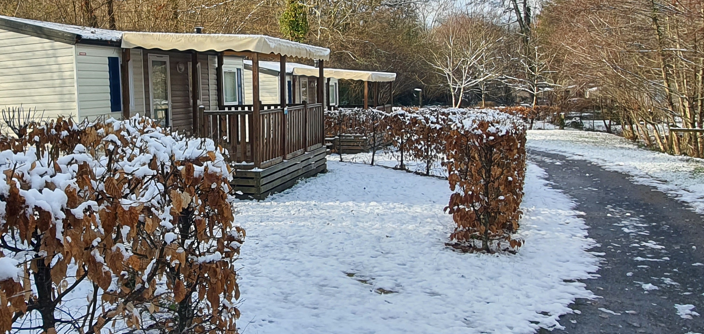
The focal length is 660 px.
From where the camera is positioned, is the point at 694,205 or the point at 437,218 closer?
the point at 437,218

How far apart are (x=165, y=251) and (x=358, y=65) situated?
34.6m

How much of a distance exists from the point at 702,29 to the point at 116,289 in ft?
51.9

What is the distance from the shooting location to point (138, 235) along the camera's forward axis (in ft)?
8.86

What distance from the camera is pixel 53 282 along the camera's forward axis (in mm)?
2201

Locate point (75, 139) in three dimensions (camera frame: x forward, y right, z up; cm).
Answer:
(607, -273, 27)

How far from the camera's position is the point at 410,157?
56.0 ft

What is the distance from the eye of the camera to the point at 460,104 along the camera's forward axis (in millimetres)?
37259

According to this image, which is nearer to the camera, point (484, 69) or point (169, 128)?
point (169, 128)

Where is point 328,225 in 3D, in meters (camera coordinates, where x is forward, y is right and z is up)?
(8.50, -0.37, -0.73)

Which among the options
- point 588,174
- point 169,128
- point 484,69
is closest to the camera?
point 169,128

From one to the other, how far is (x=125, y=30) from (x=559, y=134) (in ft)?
62.7

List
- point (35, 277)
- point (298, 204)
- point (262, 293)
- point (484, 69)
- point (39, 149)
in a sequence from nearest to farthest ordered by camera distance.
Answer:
1. point (35, 277)
2. point (39, 149)
3. point (262, 293)
4. point (298, 204)
5. point (484, 69)

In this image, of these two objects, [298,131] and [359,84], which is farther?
[359,84]

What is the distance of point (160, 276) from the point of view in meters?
3.11

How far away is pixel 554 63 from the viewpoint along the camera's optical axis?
35.7 metres

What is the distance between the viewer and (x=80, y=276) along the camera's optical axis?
2.15 m

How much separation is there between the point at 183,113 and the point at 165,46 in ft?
13.8

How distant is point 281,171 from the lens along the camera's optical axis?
11395mm

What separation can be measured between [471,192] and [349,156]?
1092cm

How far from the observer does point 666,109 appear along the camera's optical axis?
73.6 ft

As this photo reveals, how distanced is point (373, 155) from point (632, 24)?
353 inches

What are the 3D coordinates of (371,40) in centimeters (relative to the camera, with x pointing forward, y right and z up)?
(3518, 67, 654)
